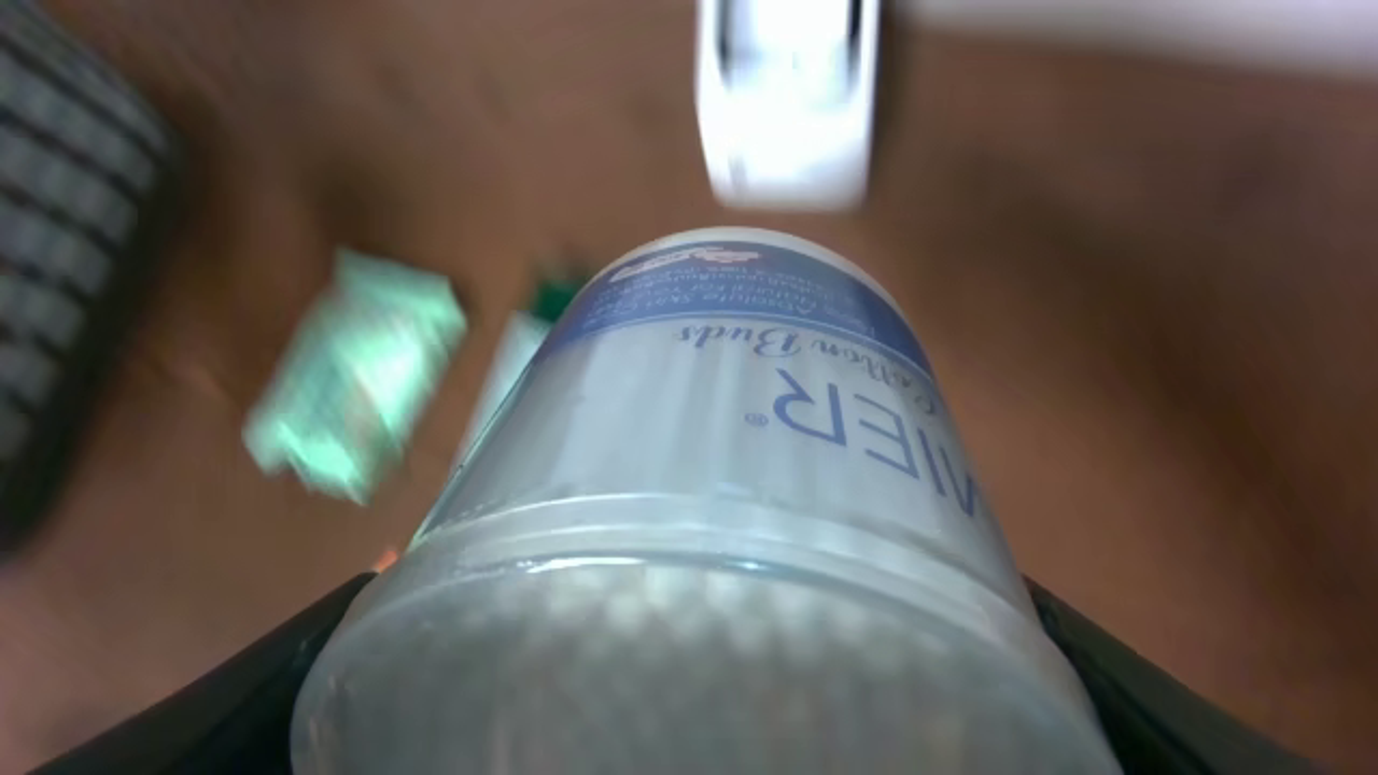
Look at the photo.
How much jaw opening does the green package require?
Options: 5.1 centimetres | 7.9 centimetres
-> 7.9 centimetres
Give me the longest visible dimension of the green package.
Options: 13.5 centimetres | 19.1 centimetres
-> 13.5 centimetres
